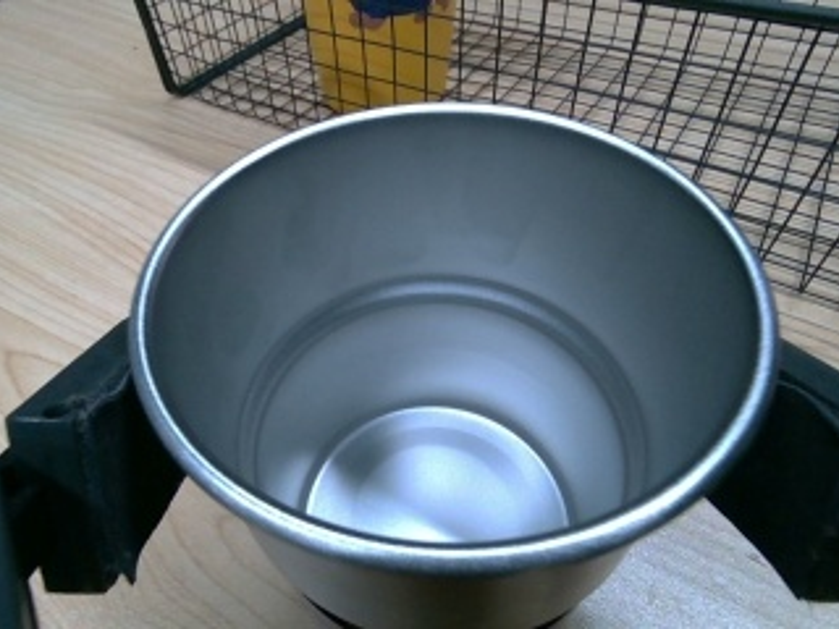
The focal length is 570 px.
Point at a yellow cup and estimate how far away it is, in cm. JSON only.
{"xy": [357, 51], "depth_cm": 23.2}
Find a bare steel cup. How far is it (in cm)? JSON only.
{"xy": [454, 321], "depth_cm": 10.9}
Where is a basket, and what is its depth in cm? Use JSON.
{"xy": [769, 56], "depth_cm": 27.6}
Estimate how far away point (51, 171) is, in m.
0.252
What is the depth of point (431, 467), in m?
0.115
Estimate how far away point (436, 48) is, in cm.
23.8
